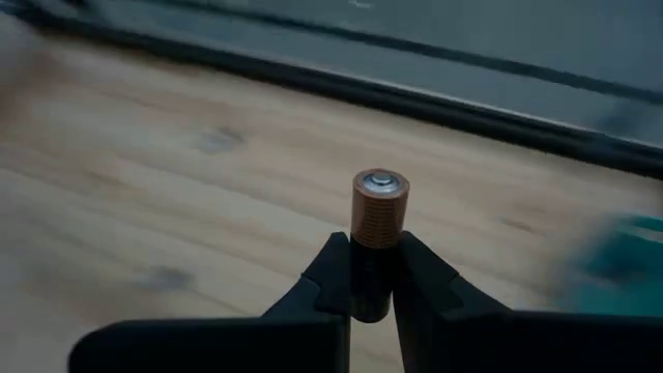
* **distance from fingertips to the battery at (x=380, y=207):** 2.9 cm
